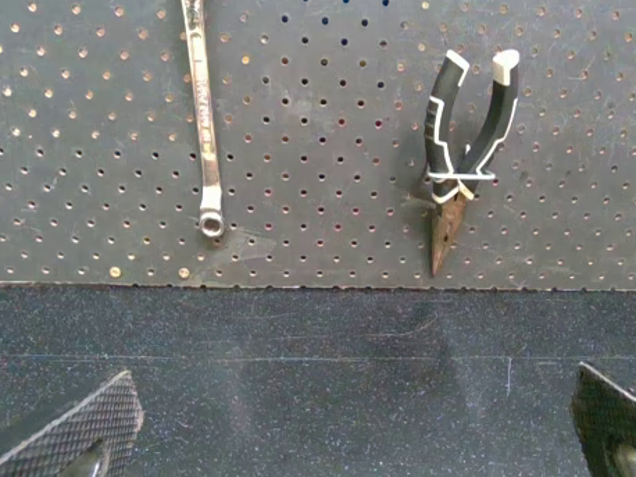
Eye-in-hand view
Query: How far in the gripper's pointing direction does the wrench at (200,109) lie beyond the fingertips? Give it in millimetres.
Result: I'd say 224 millimetres.
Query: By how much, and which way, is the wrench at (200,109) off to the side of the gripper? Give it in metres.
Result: From here, 0.110 metres left.
